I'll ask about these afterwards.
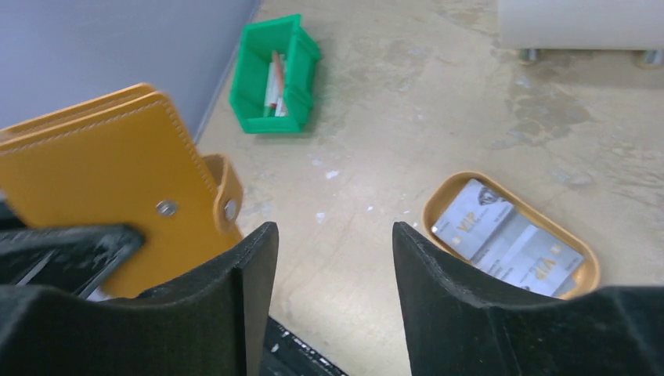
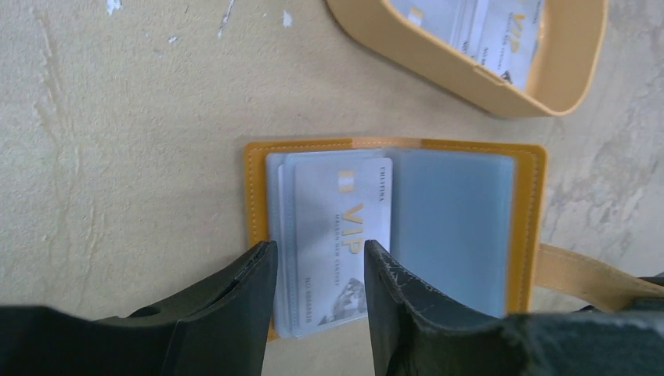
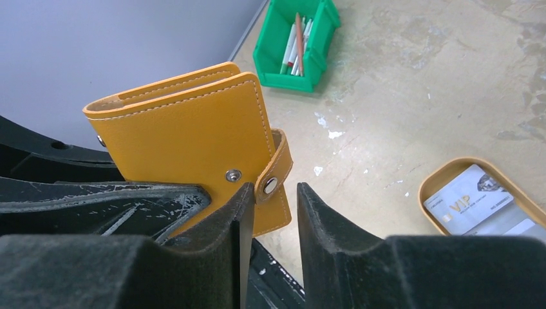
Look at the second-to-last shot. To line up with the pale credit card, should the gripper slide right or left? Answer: right
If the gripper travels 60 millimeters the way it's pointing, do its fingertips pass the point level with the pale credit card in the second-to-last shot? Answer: yes
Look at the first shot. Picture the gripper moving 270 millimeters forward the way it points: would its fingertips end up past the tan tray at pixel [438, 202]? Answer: yes
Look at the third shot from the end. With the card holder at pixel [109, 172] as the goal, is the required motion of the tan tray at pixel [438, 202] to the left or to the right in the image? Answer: left
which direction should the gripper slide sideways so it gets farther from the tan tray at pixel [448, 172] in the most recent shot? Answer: left
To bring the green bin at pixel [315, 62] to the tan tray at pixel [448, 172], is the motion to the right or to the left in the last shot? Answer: right
